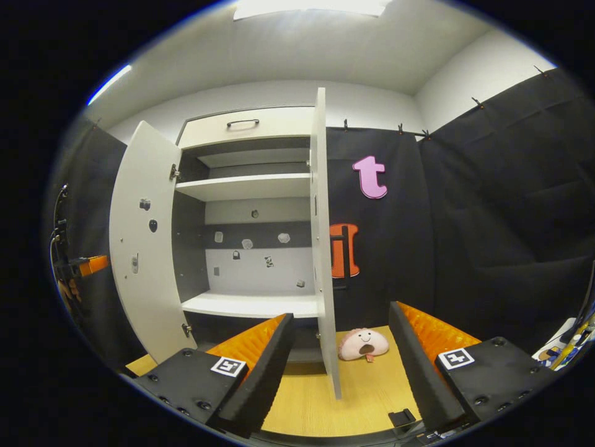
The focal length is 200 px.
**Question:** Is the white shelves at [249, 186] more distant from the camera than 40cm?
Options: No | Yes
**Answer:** Yes

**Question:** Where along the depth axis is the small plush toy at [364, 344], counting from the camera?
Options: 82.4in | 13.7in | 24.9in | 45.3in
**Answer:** 24.9in

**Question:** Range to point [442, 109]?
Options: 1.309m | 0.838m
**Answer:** 1.309m

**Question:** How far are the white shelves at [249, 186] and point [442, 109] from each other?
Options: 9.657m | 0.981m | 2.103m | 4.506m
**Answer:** 2.103m

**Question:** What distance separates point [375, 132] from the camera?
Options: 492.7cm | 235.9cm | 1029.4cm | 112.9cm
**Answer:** 112.9cm

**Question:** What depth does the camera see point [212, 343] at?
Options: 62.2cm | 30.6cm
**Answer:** 62.2cm

